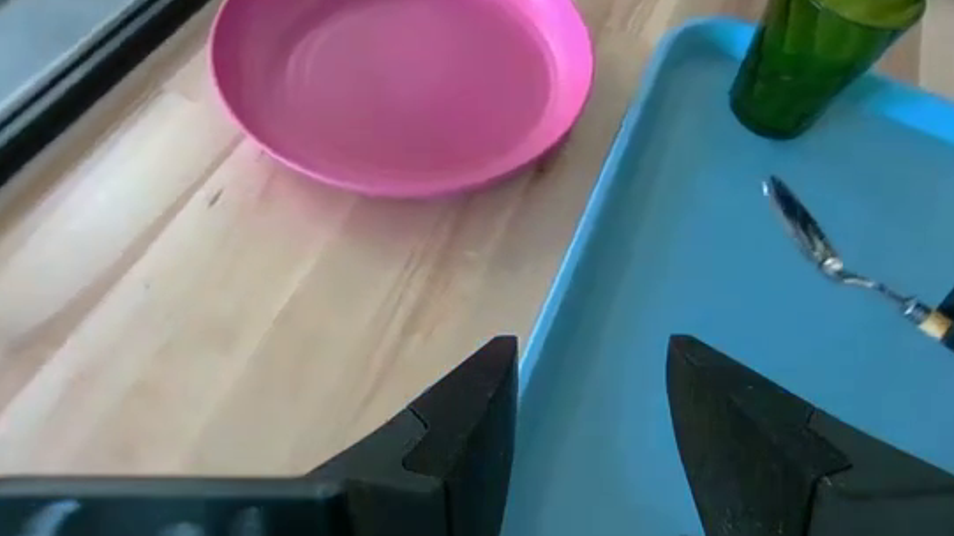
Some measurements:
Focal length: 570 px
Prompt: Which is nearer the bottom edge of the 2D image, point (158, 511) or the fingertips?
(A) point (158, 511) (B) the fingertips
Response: (A)

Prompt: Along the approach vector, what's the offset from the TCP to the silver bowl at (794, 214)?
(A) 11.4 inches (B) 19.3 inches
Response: (A)

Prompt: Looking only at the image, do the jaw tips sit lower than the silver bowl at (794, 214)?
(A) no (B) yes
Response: (B)

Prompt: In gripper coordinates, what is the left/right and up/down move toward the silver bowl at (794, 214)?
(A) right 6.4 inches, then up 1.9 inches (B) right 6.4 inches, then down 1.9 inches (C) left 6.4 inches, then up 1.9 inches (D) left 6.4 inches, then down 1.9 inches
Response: (B)

